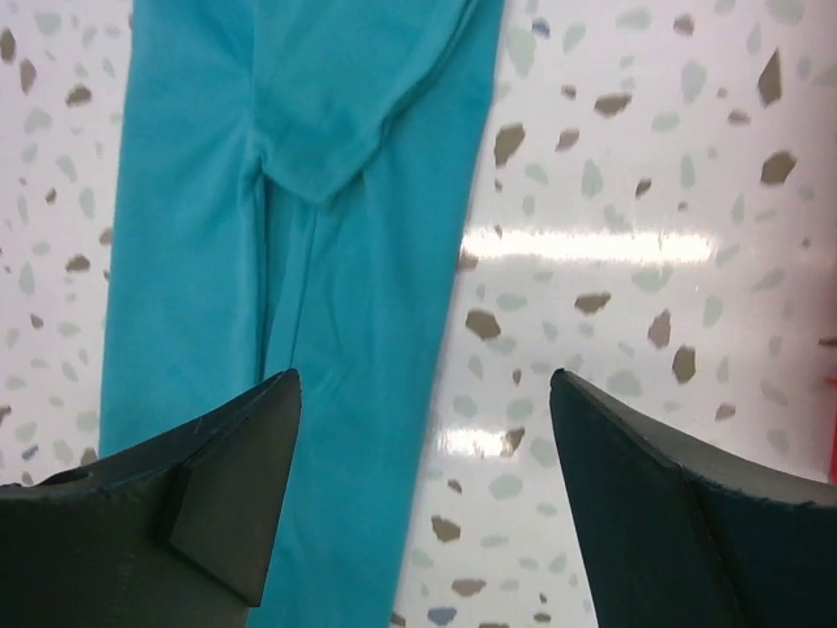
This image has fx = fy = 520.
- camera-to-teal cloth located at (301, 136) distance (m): 0.29
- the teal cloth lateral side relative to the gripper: left
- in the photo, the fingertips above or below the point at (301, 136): below
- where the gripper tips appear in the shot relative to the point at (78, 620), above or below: above
